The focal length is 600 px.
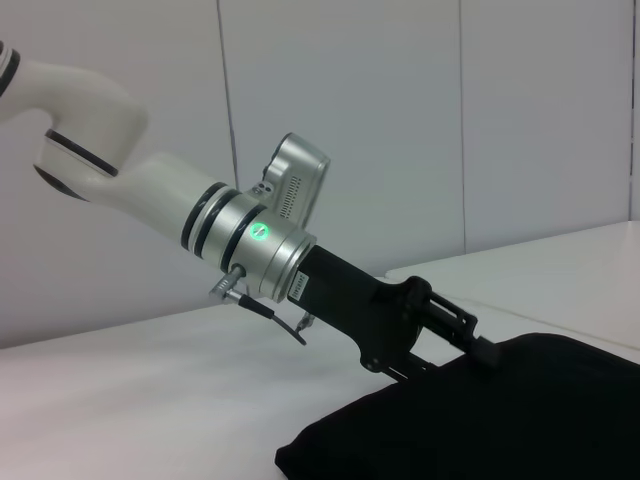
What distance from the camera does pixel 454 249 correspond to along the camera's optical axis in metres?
1.018

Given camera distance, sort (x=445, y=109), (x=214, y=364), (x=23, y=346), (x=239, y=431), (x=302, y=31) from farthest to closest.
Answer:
1. (x=445, y=109)
2. (x=302, y=31)
3. (x=23, y=346)
4. (x=214, y=364)
5. (x=239, y=431)

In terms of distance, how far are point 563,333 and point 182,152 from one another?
49.9 cm

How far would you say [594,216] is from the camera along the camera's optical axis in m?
1.158

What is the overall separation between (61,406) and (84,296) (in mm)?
251

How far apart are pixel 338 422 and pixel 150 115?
1.583 ft

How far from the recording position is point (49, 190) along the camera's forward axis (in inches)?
28.16

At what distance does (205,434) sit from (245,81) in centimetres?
49.9

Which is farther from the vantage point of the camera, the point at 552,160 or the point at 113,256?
the point at 552,160

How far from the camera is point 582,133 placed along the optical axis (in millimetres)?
1102

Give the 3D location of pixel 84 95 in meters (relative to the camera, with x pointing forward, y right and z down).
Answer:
(0.487, -0.192, -0.117)

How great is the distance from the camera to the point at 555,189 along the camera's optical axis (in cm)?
110.0

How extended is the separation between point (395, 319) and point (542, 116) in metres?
0.734

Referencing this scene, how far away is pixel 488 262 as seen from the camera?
94.8 centimetres

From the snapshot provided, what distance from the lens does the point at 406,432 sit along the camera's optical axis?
424 millimetres

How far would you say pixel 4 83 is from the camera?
456mm

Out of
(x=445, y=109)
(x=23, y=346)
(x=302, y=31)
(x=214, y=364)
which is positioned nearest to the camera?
(x=214, y=364)

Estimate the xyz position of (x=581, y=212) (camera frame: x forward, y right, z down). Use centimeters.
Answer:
(114.0, 47.6, -5.5)

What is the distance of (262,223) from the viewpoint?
47.5cm

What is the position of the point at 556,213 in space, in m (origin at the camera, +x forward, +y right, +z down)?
(1.112, 0.420, -0.052)

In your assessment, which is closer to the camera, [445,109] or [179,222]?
[179,222]

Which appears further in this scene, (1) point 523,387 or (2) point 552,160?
(2) point 552,160

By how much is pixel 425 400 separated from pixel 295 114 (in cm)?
49.5
